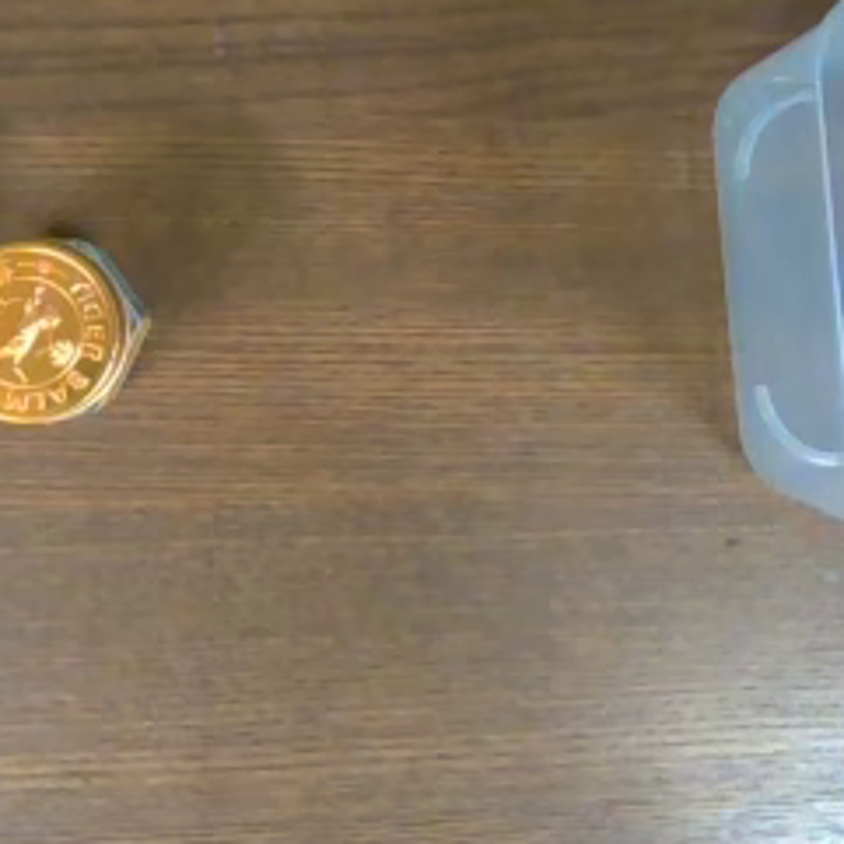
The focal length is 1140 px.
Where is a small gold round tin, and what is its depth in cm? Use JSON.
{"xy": [40, 316], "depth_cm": 23.7}
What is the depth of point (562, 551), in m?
0.295
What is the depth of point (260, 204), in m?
0.295
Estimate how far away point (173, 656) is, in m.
0.288
